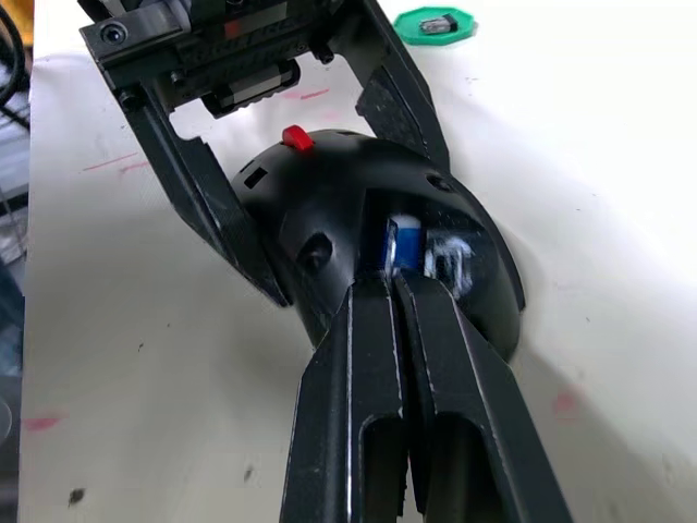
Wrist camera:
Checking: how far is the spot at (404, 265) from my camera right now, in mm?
Around 102 millimeters

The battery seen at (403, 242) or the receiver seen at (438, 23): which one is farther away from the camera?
The receiver

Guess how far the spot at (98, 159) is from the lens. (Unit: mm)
Around 201 millimeters

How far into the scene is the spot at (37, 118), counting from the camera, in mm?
Around 233 millimeters

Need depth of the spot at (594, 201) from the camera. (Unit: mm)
Around 148 millimeters

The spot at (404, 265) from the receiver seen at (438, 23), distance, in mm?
Around 199 millimeters

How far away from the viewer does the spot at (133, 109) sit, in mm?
Around 114 millimeters

